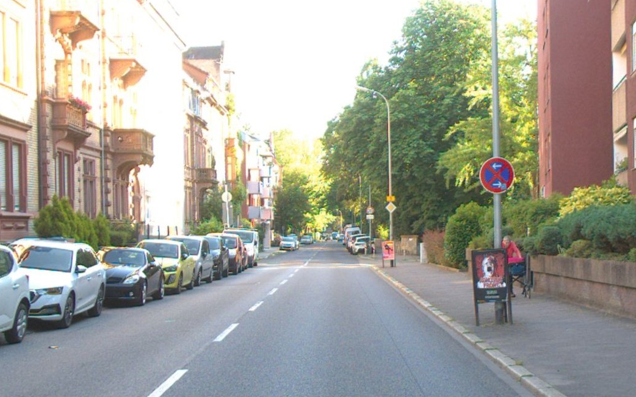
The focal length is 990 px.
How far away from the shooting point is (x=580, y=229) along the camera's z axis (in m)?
20.7

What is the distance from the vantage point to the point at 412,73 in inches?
2940

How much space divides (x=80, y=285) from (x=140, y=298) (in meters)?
4.42

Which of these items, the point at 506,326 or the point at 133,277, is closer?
the point at 506,326

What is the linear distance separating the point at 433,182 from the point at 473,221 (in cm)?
3213

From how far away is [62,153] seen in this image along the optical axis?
3624 cm

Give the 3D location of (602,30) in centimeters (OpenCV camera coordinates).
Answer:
(1139, -640, 3934)

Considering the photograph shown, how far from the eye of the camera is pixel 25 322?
15.6 metres

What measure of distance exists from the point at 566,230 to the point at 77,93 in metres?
22.6

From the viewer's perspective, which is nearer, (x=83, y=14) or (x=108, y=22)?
(x=83, y=14)

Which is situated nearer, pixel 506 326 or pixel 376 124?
pixel 506 326

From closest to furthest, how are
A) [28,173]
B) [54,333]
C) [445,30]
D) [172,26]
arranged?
[54,333] < [28,173] < [172,26] < [445,30]

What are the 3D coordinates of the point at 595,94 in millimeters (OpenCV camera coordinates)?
(11138, -3987, 39335)

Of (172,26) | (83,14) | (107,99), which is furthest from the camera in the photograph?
(172,26)

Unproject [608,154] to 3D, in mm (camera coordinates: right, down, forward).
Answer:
(11629, -1679, 39193)

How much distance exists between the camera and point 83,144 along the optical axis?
37611mm

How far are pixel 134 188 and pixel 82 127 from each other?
1389 cm

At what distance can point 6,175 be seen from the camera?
102ft

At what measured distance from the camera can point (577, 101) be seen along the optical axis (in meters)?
39.5

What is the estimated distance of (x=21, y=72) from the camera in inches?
1277

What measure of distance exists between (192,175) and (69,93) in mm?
32884

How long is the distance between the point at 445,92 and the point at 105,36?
111 ft

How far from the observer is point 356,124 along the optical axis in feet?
246
